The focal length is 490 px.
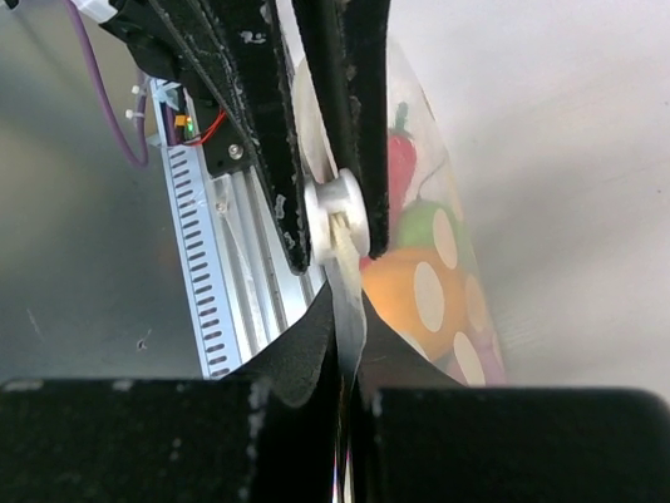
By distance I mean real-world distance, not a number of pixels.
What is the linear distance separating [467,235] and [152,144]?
340mm

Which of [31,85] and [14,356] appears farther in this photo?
[31,85]

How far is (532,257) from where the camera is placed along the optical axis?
14.71 inches

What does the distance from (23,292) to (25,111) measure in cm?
22.9

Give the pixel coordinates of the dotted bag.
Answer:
(443, 299)

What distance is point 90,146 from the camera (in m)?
0.551

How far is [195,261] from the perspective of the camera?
0.471 meters

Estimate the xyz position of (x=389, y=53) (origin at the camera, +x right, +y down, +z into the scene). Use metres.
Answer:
(0.050, -0.181, 0.449)

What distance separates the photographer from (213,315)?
17.88 inches

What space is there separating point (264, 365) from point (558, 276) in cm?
32.6

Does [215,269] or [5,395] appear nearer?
[5,395]

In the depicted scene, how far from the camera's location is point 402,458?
38mm

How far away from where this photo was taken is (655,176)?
0.357 m

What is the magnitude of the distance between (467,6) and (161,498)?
482 millimetres

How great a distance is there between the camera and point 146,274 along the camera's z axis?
488mm

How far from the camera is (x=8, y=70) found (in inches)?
24.72

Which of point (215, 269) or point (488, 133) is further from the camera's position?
point (215, 269)

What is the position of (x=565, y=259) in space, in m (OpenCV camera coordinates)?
(0.173, 0.006, 0.366)
